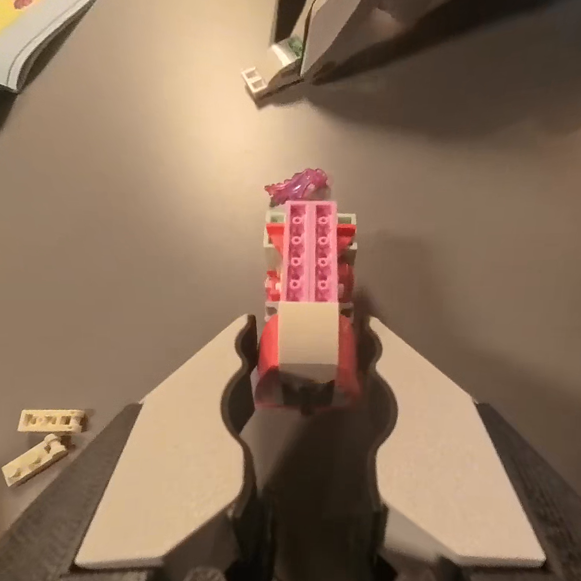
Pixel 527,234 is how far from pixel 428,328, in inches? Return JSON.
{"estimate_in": 2.3}
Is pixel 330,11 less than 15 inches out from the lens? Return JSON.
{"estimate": true}
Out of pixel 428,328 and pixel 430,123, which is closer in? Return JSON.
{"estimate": "pixel 428,328"}
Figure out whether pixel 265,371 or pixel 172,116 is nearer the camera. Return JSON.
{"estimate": "pixel 265,371"}
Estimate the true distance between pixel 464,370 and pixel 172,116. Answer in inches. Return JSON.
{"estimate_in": 7.4}
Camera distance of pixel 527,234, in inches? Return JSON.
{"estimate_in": 6.6}
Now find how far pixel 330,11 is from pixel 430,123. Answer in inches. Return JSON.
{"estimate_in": 2.5}
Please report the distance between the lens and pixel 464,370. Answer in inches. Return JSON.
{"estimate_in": 5.7}
